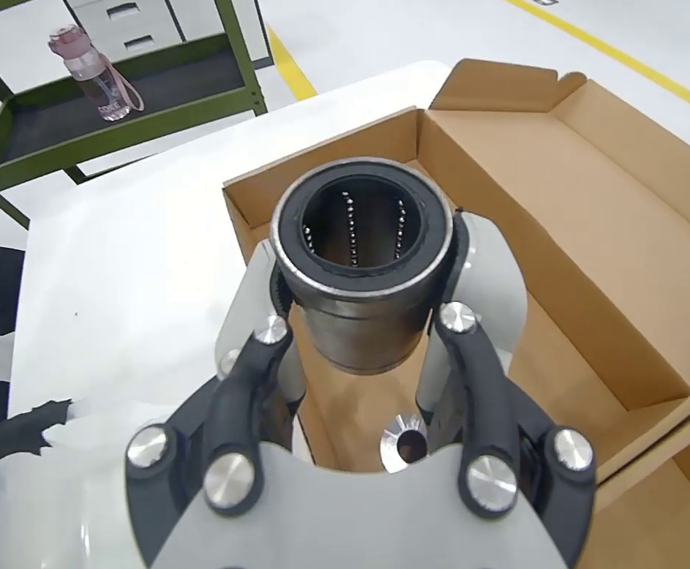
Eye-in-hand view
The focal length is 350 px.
Q1. Out of the pink bottle seen at x=92, y=75 and the dark cylindrical bearing seen at x=363, y=249, which is closer in?
A1. dark cylindrical bearing

Q2. What's the camera depth reading for the green shelf cart seen at x=104, y=110 (mm)? Roughly is fine.
A2. 827

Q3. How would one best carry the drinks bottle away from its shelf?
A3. Upright, by its body or strap loop

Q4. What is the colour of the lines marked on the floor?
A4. Yellow

Q5. The spot at pixel x=166, y=44 or the spot at pixel x=673, y=445: which one is nearer the camera?
A5. spot at pixel x=673, y=445

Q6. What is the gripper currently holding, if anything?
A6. A cylindrical linear ball bearing

Q7. Measure how far the dark cylindrical bearing seen at x=363, y=249 and the pink bottle seen at x=92, y=75 are from each other. (Unit: mm) Roughly is fine.
A7. 983

